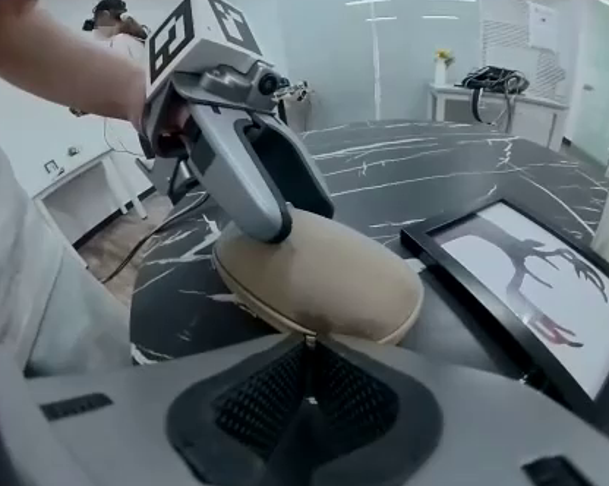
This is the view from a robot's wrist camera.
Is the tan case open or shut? The tan case is shut.
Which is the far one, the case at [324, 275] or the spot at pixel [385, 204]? The spot at pixel [385, 204] is deeper.
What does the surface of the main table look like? It is black with white marble-like veins.
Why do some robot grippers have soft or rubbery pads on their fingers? Soft pads add grip and help the robot hold things without slipping or damaging them.
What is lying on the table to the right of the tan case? A black-framed picture is lying to the right of the tan case.
